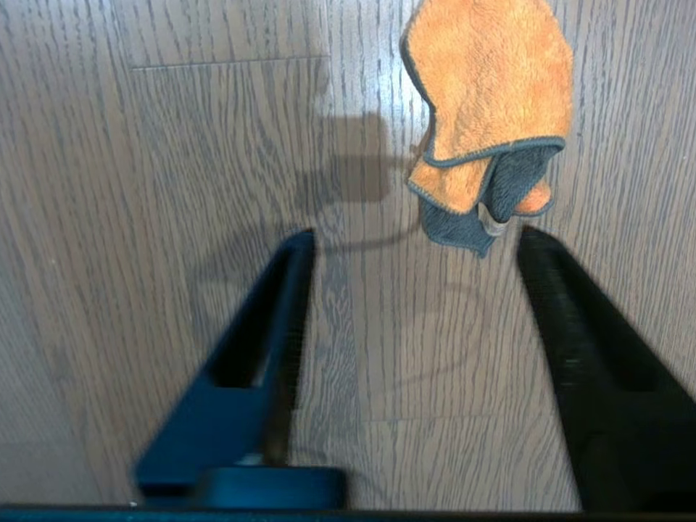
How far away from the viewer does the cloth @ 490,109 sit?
Around 10.3 in.

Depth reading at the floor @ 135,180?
Around 12.9 in.

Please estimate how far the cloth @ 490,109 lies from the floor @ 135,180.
Around 9.4 in.

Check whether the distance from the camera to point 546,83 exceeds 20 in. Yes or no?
No.

